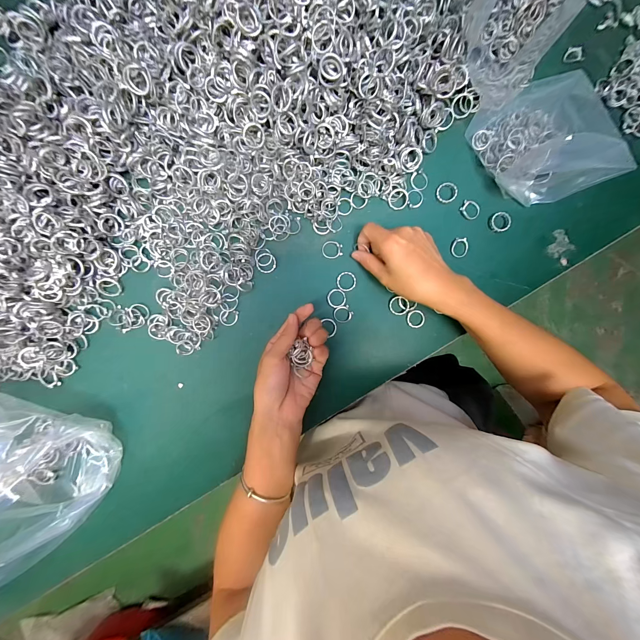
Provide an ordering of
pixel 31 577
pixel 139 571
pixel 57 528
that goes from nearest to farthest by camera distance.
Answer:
pixel 57 528, pixel 31 577, pixel 139 571

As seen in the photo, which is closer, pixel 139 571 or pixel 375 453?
pixel 375 453

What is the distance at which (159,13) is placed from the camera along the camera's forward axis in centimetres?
28.2

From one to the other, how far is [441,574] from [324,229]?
0.32 metres

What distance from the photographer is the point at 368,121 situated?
0.30m

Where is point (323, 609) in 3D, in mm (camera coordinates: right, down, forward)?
(2, 175, 166)

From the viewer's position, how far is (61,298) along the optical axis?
1.017 feet

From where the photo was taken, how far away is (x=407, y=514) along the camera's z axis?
0.18 meters

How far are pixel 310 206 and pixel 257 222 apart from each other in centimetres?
6.6

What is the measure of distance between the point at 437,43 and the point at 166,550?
1.68 meters

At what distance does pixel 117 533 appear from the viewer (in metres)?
0.36

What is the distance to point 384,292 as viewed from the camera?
0.34 meters

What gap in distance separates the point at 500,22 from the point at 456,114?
0.330 feet

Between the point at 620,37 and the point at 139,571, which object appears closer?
the point at 620,37

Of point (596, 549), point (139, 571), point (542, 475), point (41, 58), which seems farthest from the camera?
point (139, 571)

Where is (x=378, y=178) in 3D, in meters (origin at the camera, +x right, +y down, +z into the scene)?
(0.070, -0.168, 0.326)

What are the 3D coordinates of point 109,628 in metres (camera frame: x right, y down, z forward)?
(-0.814, 1.192, 1.064)

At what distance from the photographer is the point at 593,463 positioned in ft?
0.67

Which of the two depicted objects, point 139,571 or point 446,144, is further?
point 139,571

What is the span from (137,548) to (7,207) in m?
1.41

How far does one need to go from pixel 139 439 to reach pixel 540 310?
4.439 ft

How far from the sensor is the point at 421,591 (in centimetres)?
15.9

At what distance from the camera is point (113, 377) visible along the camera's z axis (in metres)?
0.34
